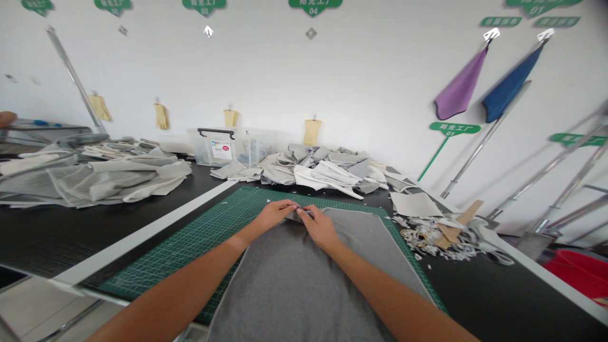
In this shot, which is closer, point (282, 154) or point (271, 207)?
point (271, 207)

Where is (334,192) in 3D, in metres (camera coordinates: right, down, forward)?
(0.169, 0.148, 0.725)

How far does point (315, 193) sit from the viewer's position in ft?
2.310

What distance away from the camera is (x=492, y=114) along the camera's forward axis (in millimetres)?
961

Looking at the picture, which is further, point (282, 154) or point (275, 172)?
point (282, 154)

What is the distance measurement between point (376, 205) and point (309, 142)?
2.835ft

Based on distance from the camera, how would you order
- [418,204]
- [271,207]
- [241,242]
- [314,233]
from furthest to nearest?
[418,204] > [271,207] > [314,233] > [241,242]

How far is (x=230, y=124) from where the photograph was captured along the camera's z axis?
1368 millimetres

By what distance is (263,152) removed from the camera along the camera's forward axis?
108.4 centimetres

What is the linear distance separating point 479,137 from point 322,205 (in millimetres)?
1445

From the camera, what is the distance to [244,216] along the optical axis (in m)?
0.475

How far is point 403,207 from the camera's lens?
603 mm

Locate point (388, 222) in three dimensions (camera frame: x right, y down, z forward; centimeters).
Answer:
(30.5, 24.3, 50.8)

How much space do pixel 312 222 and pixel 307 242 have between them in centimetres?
7.6

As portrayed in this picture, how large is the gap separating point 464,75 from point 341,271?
148.1cm

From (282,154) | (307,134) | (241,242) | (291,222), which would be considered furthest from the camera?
(307,134)

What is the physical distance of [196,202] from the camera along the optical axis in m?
0.521

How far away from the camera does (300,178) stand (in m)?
0.702

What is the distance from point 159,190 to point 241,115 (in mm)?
1033

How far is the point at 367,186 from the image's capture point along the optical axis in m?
0.724

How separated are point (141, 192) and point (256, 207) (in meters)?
0.404

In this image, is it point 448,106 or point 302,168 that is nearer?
point 302,168

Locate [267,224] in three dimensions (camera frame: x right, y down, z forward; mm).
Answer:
(-82, 178, 356)
